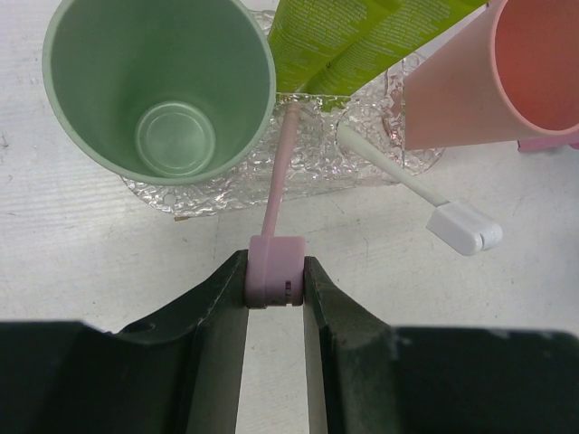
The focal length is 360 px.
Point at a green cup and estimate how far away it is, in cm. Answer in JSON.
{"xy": [159, 85], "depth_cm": 23.0}
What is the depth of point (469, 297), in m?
0.345
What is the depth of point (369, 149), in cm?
21.3
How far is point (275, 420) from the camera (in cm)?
29.4
